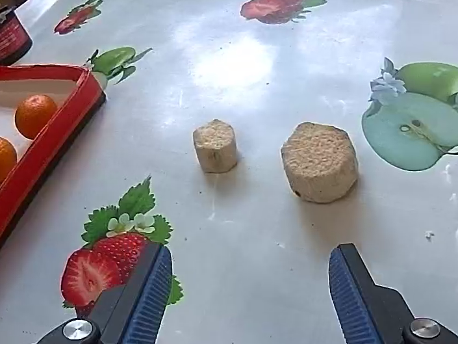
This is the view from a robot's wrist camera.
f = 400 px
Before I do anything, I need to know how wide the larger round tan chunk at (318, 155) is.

3.2 cm.

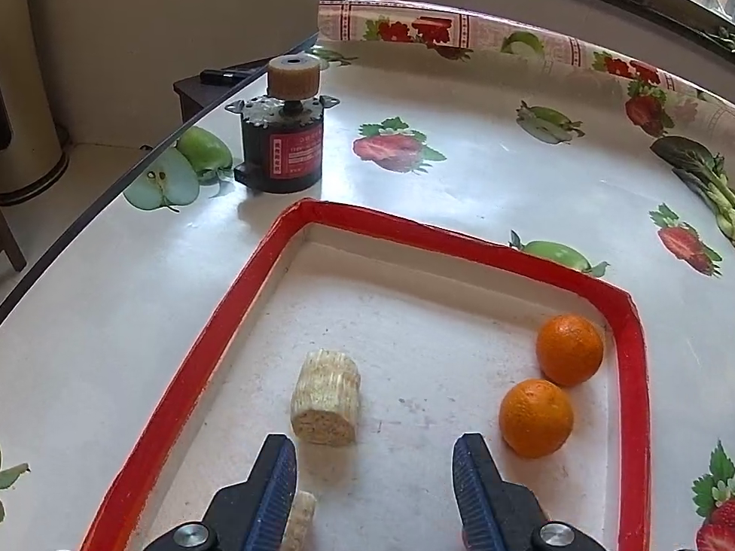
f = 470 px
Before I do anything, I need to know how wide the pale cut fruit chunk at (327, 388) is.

2.7 cm.

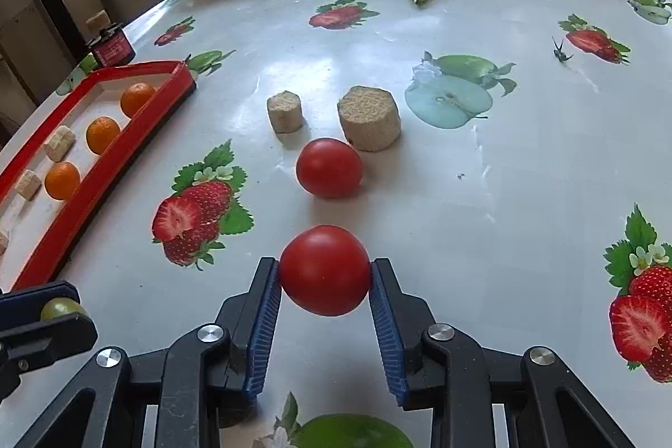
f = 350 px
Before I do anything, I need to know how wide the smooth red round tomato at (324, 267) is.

3.1 cm.

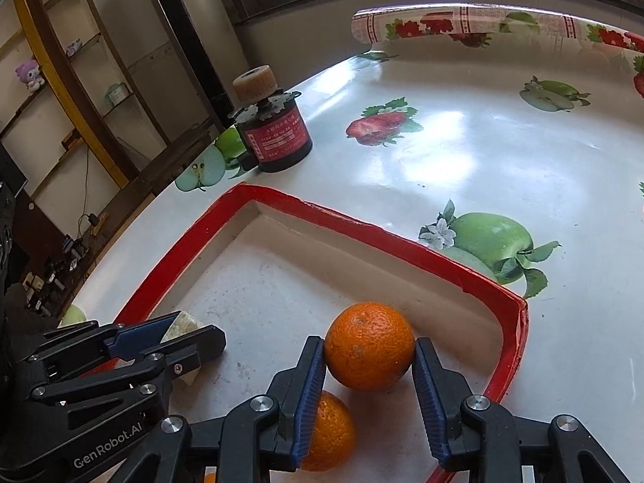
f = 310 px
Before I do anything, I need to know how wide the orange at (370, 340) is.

3.3 cm.

